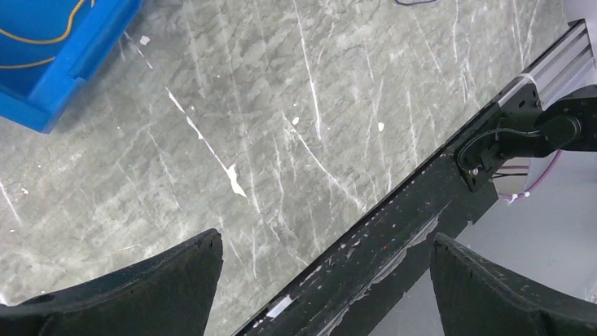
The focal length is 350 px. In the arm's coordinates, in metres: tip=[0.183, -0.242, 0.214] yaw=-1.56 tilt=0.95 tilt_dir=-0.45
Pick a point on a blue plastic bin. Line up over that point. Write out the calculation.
Blue plastic bin: pixel (35, 90)
Spot straight below the gripper: (216, 200)
Offset right in the picture: about -0.116 m
Offset up in the picture: about 0.073 m
Picture right, in the arm's axes = (cos(yaw), sin(yaw)) = (cos(-1.56), sin(-1.56)) = (0.011, -1.000)
Picture up, in the arm's axes = (-sin(yaw), cos(yaw)) = (1.000, 0.011)
Move = offset right * picture right + offset up * picture up = -0.116 * (0.011, -1.000) + 0.073 * (1.000, 0.011) = (0.072, 0.117) m
Target = tip + move = (0.183, -0.242) + (0.072, 0.117) = (0.255, -0.125) m
Length of the move = sqrt(0.072^2 + 0.117^2) = 0.137 m
Lined up to begin with (within 0.02 m)? 0.137 >= 0.02, so no
